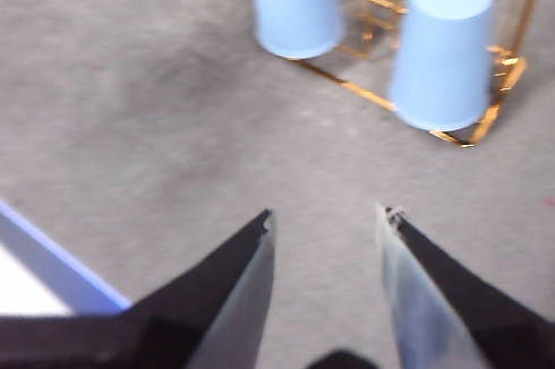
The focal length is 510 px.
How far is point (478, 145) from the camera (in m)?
0.454
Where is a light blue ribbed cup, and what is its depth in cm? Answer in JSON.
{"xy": [441, 76], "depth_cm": 37.4}
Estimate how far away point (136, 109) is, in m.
0.491
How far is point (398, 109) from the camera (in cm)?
42.4
